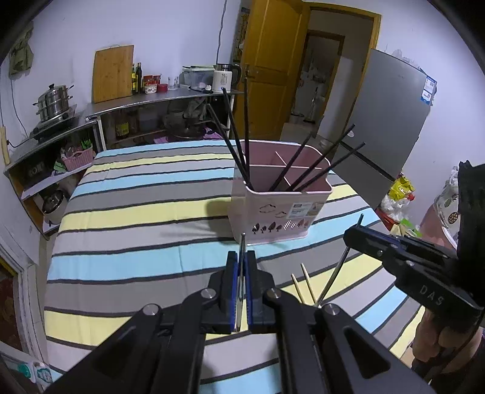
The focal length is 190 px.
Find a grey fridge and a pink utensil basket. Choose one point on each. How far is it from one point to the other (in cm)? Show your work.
Grey fridge: pixel (381, 116), depth ≈ 81.1 cm
Pink utensil basket: pixel (278, 215), depth ≈ 27.5 cm
Offset across the image ≈ 101.5 cm
Depth offset = 81.1 - 27.5 = 53.6 cm
Distance = sqrt(offset across the image^2 + depth offset^2) = sqrt(101.5^2 + 53.6^2) = 114.8 cm
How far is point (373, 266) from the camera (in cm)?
29.9
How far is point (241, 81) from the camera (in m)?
1.33
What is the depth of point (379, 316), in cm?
22.0
